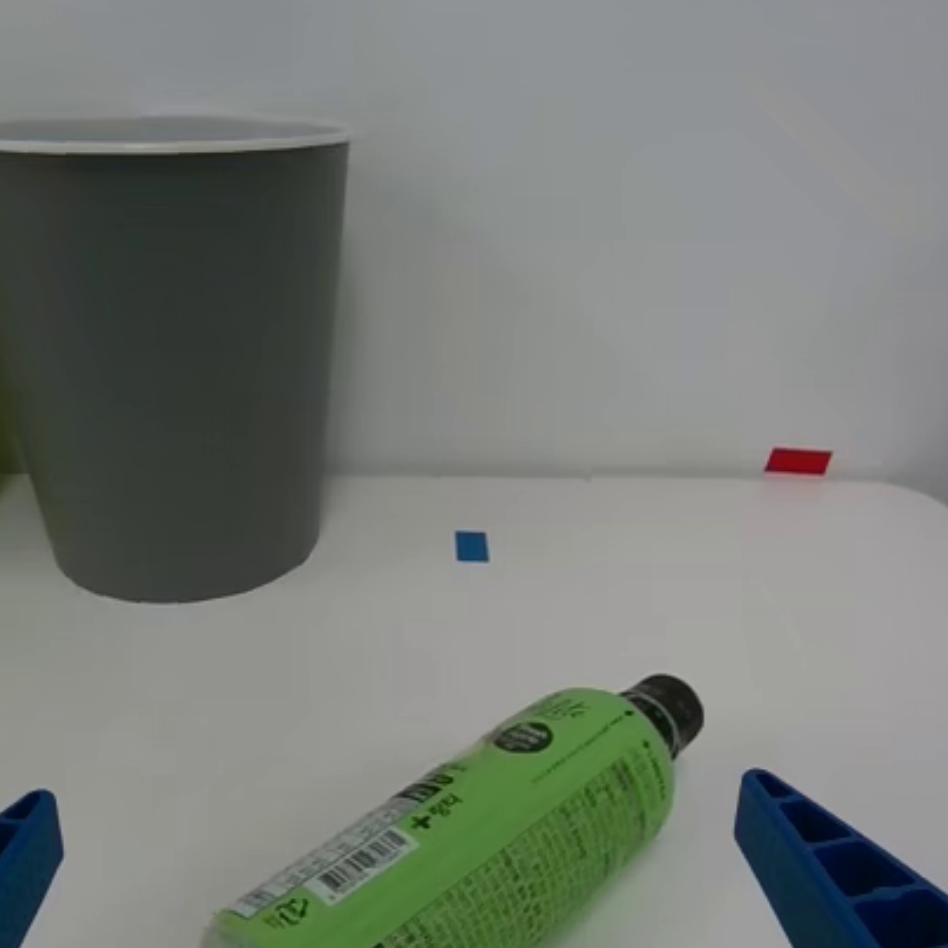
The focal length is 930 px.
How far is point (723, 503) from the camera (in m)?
0.619
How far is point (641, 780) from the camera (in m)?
0.309
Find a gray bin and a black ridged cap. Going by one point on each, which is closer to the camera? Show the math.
Gray bin: pixel (158, 339), depth ≈ 41.6 cm
Black ridged cap: pixel (679, 714), depth ≈ 35.4 cm
Compare the depths: 35.4 < 41.6
Answer: black ridged cap
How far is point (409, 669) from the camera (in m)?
0.447
